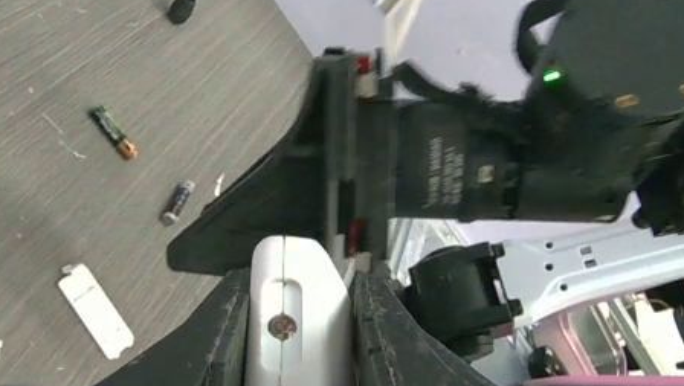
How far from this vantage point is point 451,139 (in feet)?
0.936

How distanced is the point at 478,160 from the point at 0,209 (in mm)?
266

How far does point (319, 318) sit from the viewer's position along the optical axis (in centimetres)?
11.7

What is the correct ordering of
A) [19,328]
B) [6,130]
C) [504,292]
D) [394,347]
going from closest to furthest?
[394,347] < [19,328] < [6,130] < [504,292]

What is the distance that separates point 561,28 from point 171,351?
0.609ft

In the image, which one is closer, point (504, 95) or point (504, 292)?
point (504, 292)

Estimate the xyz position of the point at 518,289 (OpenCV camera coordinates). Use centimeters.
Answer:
(13.4, 7.4, 50.9)

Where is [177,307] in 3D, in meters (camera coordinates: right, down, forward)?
(-0.112, 0.078, 0.445)

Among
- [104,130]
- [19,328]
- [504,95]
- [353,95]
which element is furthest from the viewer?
[504,95]

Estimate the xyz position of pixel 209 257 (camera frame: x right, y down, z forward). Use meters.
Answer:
(-0.060, 0.029, 0.298)

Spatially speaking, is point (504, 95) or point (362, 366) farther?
point (504, 95)

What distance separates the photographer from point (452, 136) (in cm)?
28.5

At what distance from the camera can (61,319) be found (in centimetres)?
37.0

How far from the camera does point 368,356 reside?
0.097 metres

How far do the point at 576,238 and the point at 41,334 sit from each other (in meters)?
0.382

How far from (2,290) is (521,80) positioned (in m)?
0.592

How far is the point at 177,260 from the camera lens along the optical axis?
0.981 ft

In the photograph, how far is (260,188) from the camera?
0.931ft

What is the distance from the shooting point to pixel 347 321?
121 millimetres

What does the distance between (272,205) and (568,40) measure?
13.5 centimetres

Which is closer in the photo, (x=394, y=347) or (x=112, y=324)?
(x=394, y=347)

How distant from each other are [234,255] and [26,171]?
17.5cm

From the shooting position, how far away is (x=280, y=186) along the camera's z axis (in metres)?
0.283
